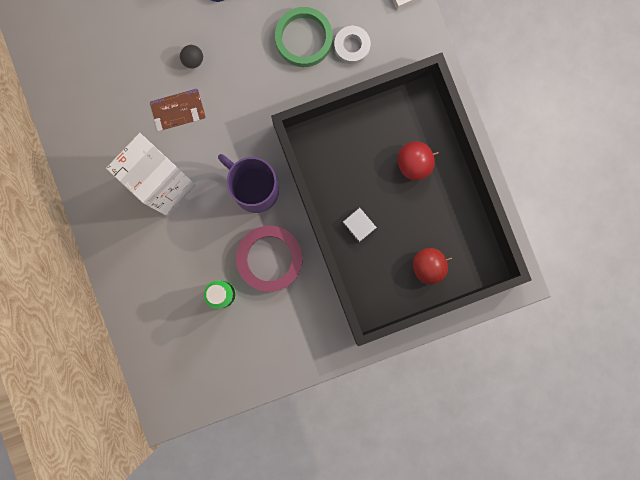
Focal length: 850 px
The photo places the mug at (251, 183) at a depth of 1.44 m.
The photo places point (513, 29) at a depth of 2.23 m.
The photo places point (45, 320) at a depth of 1.13 m.
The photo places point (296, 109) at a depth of 1.38 m.
